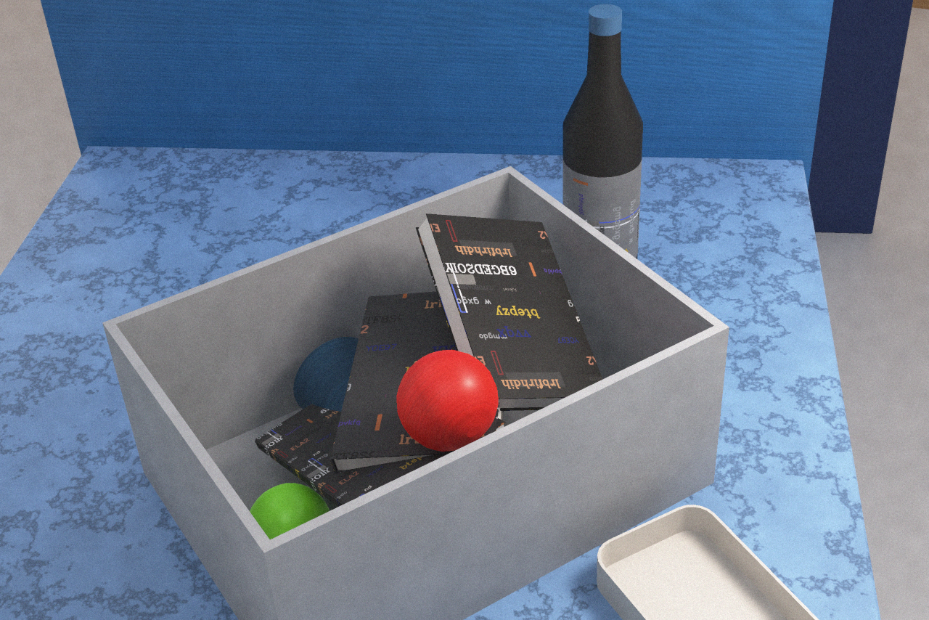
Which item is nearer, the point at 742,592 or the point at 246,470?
the point at 742,592

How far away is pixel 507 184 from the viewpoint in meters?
1.206

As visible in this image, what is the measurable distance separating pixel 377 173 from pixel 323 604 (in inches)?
28.84

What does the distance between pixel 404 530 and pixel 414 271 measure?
1.131 ft

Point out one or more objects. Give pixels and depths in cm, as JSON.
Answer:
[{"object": "bottle", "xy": [604, 139], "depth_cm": 119.9}]

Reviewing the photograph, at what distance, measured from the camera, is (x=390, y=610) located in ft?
3.105

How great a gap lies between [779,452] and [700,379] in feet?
0.532

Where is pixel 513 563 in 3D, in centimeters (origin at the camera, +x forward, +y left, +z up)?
(100.3, -3.8, -19.7)

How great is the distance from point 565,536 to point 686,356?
0.565 feet

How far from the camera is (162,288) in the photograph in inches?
53.92

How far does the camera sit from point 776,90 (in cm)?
146.2

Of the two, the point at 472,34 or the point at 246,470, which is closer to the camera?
the point at 246,470

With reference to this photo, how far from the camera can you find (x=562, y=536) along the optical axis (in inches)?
40.20

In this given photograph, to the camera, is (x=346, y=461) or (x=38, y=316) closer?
(x=346, y=461)

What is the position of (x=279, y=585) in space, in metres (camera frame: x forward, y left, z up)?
(0.865, 0.124, -0.184)

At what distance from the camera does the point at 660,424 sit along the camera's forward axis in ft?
3.341

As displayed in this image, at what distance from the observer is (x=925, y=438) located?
91.00 inches

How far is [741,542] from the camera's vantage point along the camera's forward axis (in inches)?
39.83
